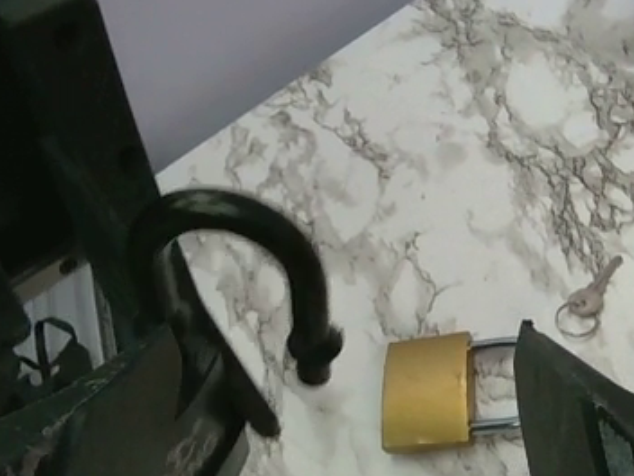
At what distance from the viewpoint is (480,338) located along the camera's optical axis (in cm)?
41.0

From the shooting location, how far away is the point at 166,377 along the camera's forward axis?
0.468 ft

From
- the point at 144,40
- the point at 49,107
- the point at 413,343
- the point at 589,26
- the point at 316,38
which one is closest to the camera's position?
the point at 49,107

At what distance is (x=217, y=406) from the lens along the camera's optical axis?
179 millimetres

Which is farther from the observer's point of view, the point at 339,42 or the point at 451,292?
the point at 339,42

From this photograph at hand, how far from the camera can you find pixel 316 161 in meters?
0.58

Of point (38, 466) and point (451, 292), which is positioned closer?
point (38, 466)

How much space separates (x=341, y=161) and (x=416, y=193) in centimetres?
8.4

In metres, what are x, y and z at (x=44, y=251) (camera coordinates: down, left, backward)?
(0.004, 0.081, -0.217)

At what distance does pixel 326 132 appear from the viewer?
59.4cm

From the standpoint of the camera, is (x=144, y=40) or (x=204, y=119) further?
(x=204, y=119)

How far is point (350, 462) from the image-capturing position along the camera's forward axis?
0.40 m

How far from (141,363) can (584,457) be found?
77mm

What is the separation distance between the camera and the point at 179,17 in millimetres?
633

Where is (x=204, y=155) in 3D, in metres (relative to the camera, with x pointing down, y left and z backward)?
(-0.075, 0.102, -0.660)

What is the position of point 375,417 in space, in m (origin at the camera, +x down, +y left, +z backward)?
(0.106, -0.035, -0.413)

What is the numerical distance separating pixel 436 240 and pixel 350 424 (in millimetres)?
135

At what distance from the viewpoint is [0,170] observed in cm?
18.4

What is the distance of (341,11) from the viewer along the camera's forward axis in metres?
0.67

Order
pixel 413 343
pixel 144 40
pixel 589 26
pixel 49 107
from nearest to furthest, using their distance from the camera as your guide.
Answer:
pixel 49 107 < pixel 413 343 < pixel 589 26 < pixel 144 40

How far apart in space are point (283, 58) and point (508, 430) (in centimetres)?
44.1

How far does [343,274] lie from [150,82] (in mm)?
293

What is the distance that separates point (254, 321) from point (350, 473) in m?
0.14
